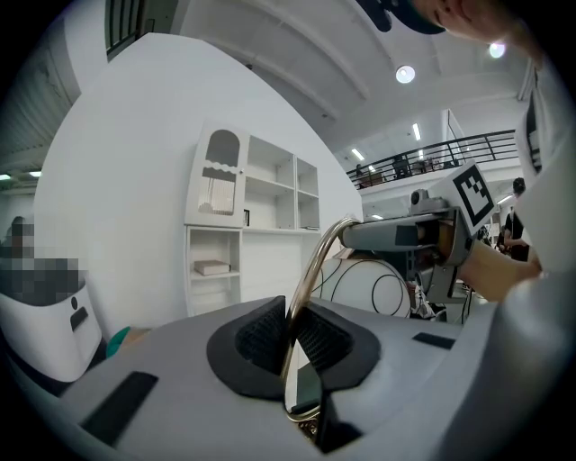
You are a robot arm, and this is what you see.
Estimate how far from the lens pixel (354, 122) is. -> I'd say 3.76 m.
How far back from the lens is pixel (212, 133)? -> Estimated at 0.62 m.
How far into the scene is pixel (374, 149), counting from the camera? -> 4.15 m from the camera.
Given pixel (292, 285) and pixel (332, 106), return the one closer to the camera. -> It's pixel (292, 285).
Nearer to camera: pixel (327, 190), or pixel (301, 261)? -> Pixel (301, 261) is closest.
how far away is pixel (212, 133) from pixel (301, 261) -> Close to 1.23 m.
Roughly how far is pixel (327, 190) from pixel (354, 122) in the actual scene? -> Around 4.32 m, point to point.
